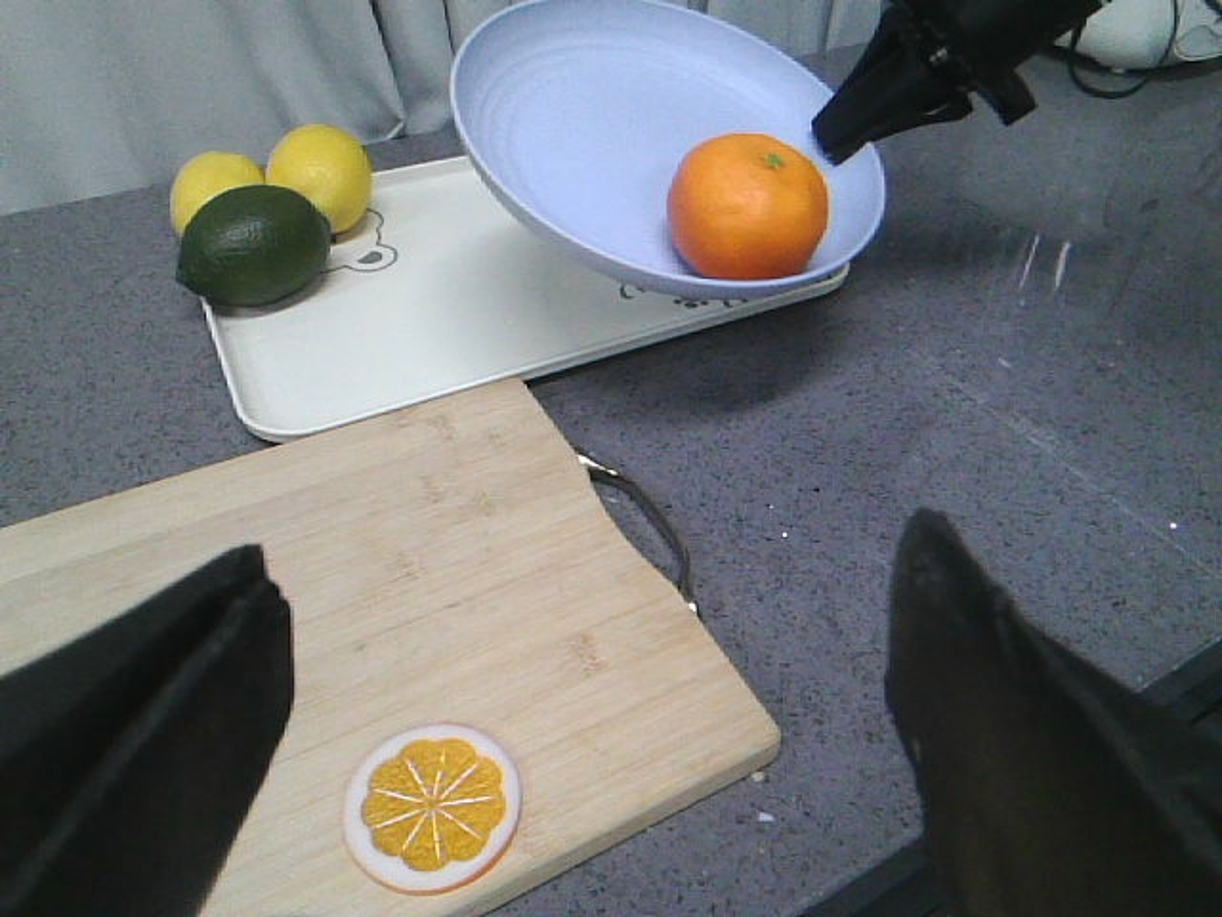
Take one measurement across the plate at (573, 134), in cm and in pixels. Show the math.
Actual size ≈ 22.0 cm
Opposite edges: (457, 65), (876, 232)
Apparent size = sqrt((876 - 457)^2 + (232 - 65)^2) = 451 px
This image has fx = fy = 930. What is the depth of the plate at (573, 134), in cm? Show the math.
Distance from the camera = focal length * actual size / apparent size = 930 * 22.0 / 451 = 45.4 cm
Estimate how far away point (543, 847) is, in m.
0.308
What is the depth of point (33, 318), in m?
0.561
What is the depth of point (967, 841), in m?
0.088
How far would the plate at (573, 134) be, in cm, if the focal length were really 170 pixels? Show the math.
Distance from the camera = focal length * actual size / apparent size = 170 * 22.0 / 451 = 8.3 cm
